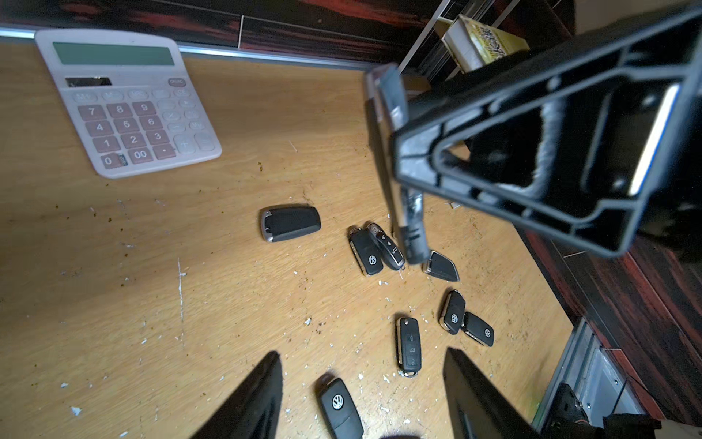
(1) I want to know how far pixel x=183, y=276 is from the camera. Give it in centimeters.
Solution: 25.6 cm.
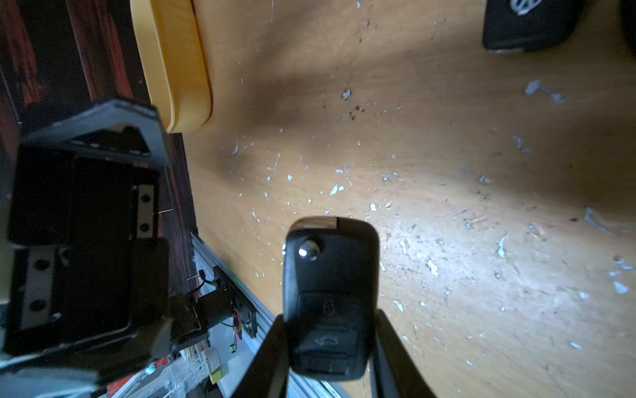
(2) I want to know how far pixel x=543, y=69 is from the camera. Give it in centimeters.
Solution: 10.4 cm.
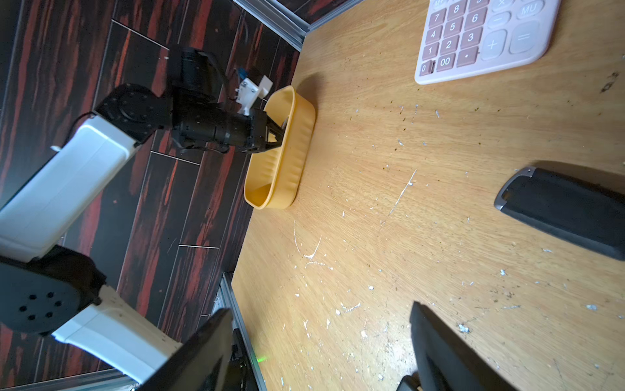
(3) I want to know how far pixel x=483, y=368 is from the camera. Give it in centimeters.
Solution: 6.4 cm.
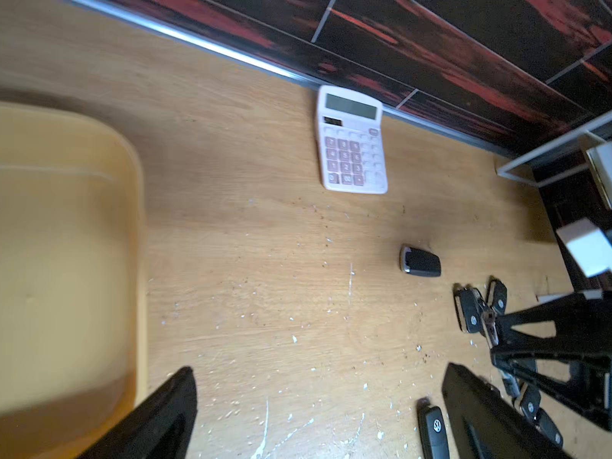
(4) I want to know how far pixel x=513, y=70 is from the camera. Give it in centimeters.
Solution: 45.5 cm.
